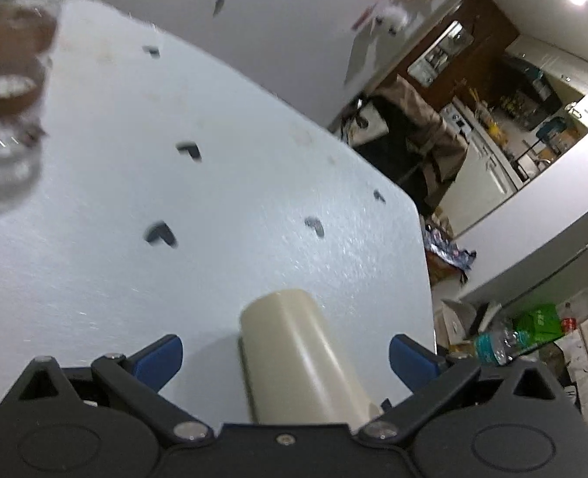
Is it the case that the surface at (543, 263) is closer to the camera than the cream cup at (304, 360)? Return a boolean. False
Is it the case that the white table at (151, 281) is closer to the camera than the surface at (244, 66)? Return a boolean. True
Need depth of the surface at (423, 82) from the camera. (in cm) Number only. 277.4
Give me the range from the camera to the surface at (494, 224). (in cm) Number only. 155.2
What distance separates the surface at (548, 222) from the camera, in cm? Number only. 121.1
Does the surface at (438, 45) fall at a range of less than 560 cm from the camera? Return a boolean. True
